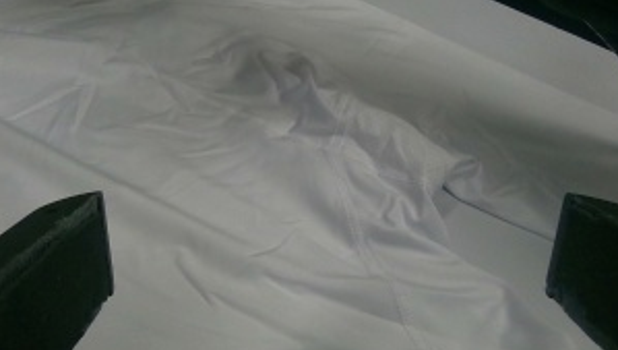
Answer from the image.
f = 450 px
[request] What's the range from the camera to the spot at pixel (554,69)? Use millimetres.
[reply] 428 millimetres
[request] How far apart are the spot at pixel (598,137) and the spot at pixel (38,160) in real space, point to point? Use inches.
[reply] 14.6 inches
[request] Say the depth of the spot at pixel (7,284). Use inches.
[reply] 2.3 inches
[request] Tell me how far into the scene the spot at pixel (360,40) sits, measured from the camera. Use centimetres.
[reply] 36.6 centimetres
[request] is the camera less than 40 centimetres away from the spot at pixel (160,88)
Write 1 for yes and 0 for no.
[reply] 1
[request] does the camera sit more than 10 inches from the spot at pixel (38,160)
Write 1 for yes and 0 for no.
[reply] 0
